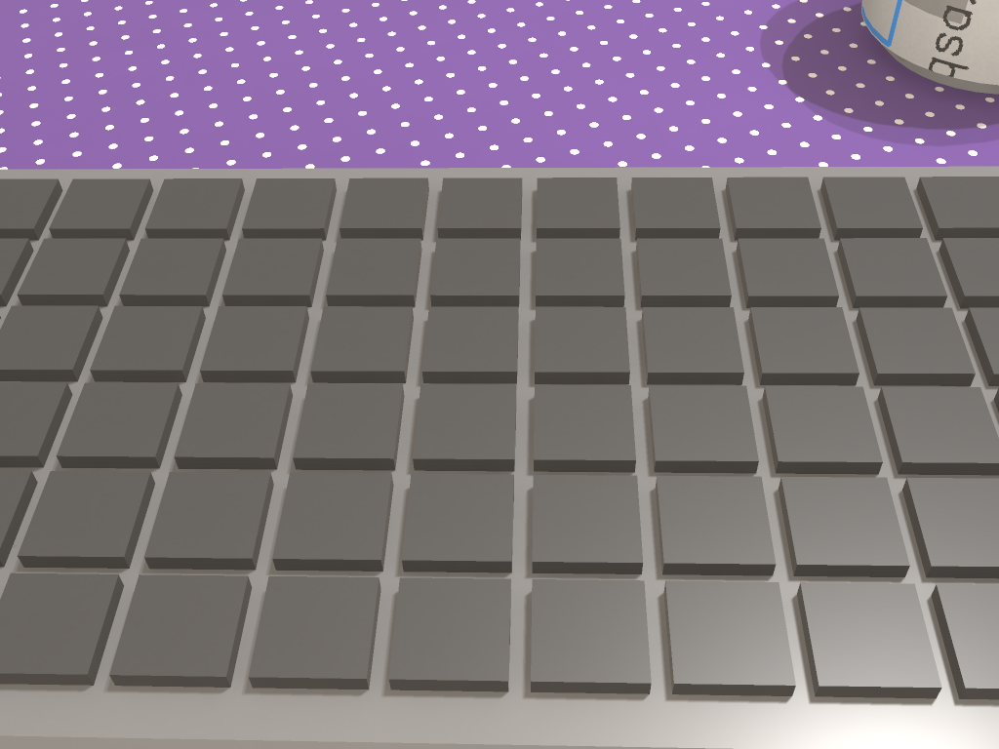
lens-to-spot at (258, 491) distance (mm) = 173
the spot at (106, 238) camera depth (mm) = 220
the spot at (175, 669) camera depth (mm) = 152
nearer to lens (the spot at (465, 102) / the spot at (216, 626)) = spot at (216, 626)
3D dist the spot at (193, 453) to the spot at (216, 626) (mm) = 33
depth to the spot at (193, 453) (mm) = 178
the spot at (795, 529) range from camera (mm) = 165
